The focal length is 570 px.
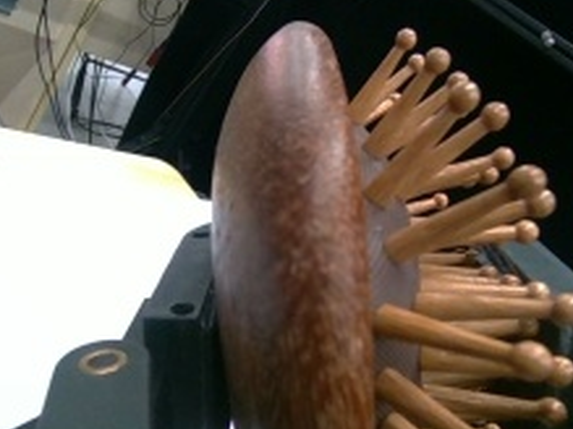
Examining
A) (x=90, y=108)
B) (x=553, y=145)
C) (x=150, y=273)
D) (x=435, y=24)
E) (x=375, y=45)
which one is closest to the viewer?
(x=150, y=273)

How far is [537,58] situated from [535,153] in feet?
0.597

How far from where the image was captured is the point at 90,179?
0.495 meters

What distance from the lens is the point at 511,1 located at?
1.137 metres

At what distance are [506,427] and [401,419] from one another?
0.019 m

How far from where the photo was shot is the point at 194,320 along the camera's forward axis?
0.077 m

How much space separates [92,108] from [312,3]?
785 millimetres

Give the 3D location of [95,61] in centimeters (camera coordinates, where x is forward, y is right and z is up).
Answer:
(174.0, -57.8, 46.3)

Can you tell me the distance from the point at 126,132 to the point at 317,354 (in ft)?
4.993

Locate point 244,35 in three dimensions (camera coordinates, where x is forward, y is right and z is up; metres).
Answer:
(1.373, -0.100, 0.428)

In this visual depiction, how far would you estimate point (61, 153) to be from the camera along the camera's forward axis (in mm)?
519

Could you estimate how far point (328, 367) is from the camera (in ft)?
0.201

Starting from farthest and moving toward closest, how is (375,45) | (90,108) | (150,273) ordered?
(90,108) → (375,45) → (150,273)

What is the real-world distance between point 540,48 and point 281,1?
60.6 centimetres

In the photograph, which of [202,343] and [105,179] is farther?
[105,179]

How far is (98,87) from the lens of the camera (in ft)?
6.225

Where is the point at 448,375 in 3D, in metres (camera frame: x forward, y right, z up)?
(0.083, 0.024, -0.024)

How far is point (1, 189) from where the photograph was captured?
406 millimetres

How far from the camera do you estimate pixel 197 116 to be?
4.760ft

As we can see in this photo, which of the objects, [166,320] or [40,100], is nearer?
[166,320]

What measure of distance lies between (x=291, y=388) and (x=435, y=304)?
0.099 feet

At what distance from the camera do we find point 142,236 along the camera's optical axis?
46.7 centimetres
